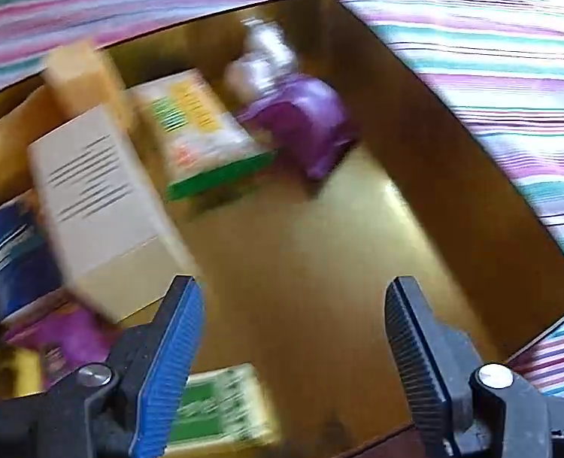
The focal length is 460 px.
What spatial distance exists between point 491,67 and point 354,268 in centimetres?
22.9

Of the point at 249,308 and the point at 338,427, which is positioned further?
the point at 249,308

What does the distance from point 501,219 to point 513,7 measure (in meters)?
0.318

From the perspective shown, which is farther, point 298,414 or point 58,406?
point 298,414

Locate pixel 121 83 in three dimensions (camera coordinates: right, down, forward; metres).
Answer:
(-0.117, -0.103, 0.308)

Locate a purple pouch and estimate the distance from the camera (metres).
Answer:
(304, 120), 0.259 metres

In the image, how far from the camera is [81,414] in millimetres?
67

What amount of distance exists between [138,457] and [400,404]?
16.6 cm

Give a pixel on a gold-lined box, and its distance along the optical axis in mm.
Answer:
(454,120), 233 mm

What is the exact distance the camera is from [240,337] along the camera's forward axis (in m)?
0.228

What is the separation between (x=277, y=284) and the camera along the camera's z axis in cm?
24.2

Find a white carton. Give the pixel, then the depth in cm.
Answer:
[101, 195], 20.5 cm

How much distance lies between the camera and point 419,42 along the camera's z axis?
355 millimetres

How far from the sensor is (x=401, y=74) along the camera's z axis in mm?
264

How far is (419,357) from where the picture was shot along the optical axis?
8.5cm

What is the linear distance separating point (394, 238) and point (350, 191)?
1.58 inches

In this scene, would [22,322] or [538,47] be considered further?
[538,47]

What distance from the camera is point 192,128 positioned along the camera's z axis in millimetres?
257

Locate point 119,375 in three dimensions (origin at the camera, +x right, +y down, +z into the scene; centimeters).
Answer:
(-3.0, 2.8, 8.0)

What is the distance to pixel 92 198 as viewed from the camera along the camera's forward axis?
20.5cm

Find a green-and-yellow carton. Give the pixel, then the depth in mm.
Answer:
(202, 131), 256 mm

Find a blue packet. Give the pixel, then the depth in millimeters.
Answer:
(14,252), 223 millimeters
